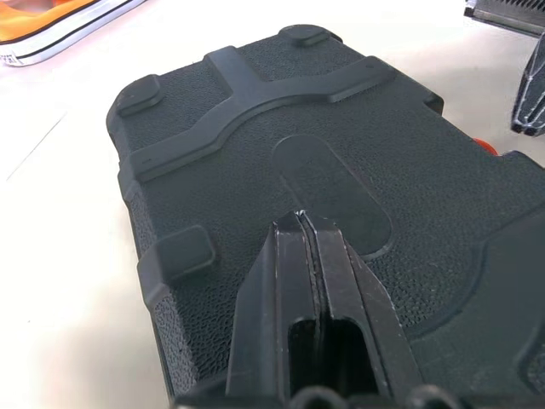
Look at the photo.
The distance from the camera to the spot at [215, 237] is 107 mm.
Measured in 3D, the distance from the spot at [197, 132] to the spot at [289, 162] is 41 mm.
The depth of the spot at [197, 132] is 133 mm.
Comparing how far the spot at [289, 162] and the spot at [250, 81] are from the camera, the farther is the spot at [250, 81].
The distance between the lens and the spot at [447, 153] is 116 mm.
Straight-line distance, the spot at [250, 81] to the spot at [237, 198]: 64 mm.
